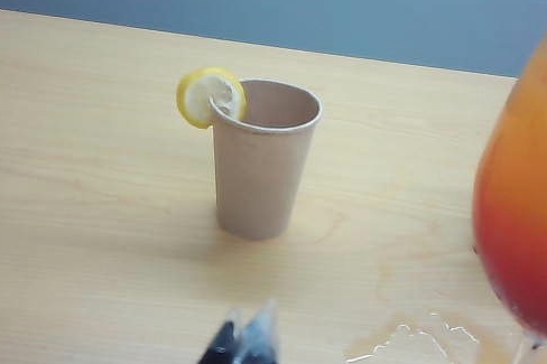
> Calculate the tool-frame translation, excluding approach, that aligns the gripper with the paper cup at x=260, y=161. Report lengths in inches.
Go 0.4 inches left and 3.3 inches down.
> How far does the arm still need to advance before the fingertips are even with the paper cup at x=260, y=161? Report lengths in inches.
Close to 8.0 inches.
